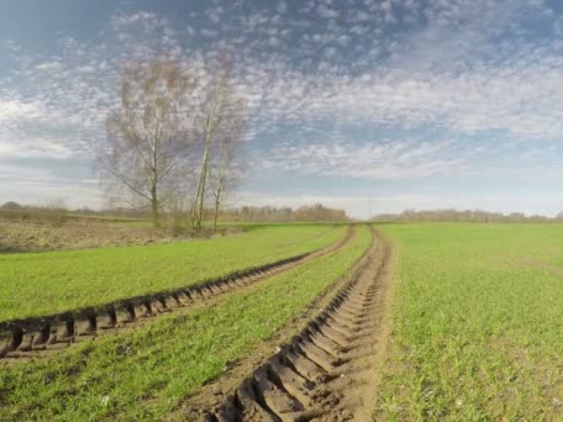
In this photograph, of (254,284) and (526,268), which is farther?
(526,268)

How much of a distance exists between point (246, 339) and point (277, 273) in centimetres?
807

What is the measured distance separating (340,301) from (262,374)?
5.44 m

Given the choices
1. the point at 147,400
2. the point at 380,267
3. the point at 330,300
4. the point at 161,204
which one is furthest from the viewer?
the point at 161,204

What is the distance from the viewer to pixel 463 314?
940 cm

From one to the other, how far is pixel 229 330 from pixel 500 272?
656 inches

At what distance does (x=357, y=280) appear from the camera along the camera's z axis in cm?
1383

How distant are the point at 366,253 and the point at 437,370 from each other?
1859cm

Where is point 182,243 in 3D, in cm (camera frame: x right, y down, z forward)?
(-778, 257, 2624)

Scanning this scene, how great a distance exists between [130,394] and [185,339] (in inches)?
80.3

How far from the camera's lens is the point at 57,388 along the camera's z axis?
412 centimetres

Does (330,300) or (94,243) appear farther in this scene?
(94,243)

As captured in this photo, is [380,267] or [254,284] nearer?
[254,284]

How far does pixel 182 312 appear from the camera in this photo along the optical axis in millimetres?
7905

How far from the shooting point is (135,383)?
4.38 m

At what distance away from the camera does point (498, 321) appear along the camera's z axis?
8858mm

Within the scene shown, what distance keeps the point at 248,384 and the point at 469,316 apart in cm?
694

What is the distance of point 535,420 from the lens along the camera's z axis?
4541mm

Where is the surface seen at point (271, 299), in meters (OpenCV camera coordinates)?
(-0.32, 2.47, 9.61)

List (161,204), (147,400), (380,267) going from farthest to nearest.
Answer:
(161,204) > (380,267) > (147,400)

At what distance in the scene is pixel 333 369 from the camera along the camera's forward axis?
5588mm

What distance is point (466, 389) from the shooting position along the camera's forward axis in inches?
203

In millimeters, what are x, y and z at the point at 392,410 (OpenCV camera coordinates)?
(1372, 2513, 4471)
